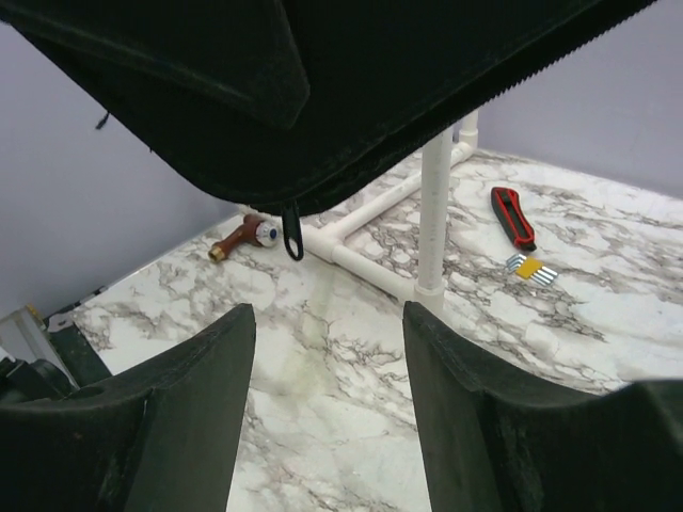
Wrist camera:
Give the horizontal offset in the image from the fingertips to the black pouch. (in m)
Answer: 0.010 m left.
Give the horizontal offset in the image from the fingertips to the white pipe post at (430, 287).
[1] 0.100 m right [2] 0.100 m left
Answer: [1]
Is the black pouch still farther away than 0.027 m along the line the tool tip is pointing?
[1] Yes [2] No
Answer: [2]
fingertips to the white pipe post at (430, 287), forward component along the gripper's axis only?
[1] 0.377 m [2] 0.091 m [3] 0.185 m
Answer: [3]
